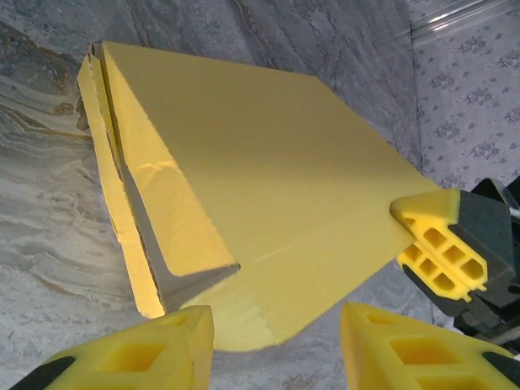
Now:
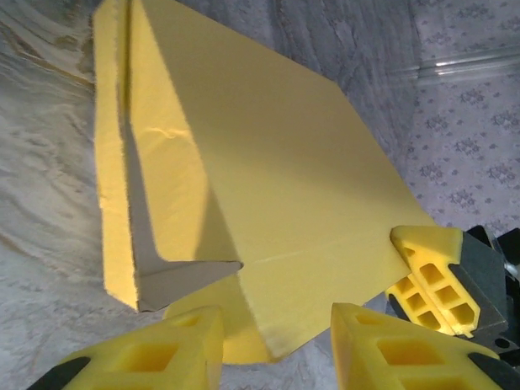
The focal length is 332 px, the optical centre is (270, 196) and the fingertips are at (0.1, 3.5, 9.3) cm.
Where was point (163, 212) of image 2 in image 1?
[167, 235]
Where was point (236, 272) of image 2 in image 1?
[235, 273]
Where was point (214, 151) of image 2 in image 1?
[201, 172]
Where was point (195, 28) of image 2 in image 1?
[167, 66]
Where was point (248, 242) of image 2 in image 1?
[243, 245]
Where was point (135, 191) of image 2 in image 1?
[141, 222]
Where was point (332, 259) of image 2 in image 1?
[328, 244]
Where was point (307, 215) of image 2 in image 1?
[298, 209]
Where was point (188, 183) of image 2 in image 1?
[182, 205]
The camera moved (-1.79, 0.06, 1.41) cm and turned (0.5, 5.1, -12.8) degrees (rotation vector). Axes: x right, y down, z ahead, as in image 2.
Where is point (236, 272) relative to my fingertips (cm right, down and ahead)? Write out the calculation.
In image 1: (235, 273)
Lens distortion: small
Corrected for the turn = (235, 273) rotated by (-0.5, -5.1, 12.8) degrees = (188, 264)
Shift in x = 188 - 236 = -48 px
Pixels from centre = 188 - 270 = -82 px
Depth = (focal length * move right - pixels from centre * move ahead) / shift = (332 * (-1.79) - (-82) * 1.41) / (-48) = (-594.28 - (-115.62)) / (-48) = -478.66 / (-48) = 10.0 cm
Right of the camera = (x - centre x) * depth / focal length = (236 - 270) * 10.0 / 332 = -1.0 cm
Down from the camera = (y - centre y) * depth / focal length = (272 - 196) * 10.0 / 332 = 2.3 cm
Offset = (right, down, depth) - fingertips = (-1.0, 2.3, 10.0) - (0.1, 3.5, 9.3) = (-1.1, -1.2, 0.7) cm
If I closed now, would that point be between the fingertips? maybe
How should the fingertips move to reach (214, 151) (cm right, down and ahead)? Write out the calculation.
In image 1: (201, 172)
Lens distortion: small
Corrected for the turn = (201, 172) rotated by (-0.5, -5.1, 12.8) degrees = (177, 156)
Shift in x = 177 - 214 = -37 px
Pixels from centre = 177 - 270 = -93 px
Depth = (focal length * move right - pixels from centre * move ahead) / shift = (332 * (-1.79) - (-93) * 1.41) / (-37) = (-594.28 - (-131.13)) / (-37) = -463.15 / (-37) = 12.5 cm
Right of the camera = (x - centre x) * depth / focal length = (214 - 270) * 12.5 / 332 = -2.1 cm
Down from the camera = (y - centre y) * depth / focal length = (151 - 196) * 12.5 / 332 = -1.7 cm
Offset = (right, down, depth) - fingertips = (-2.1, -1.7, 12.5) - (0.1, 3.5, 9.3) = (-2.2, -5.2, 3.2) cm
If I closed now, would that point be between the fingertips? no
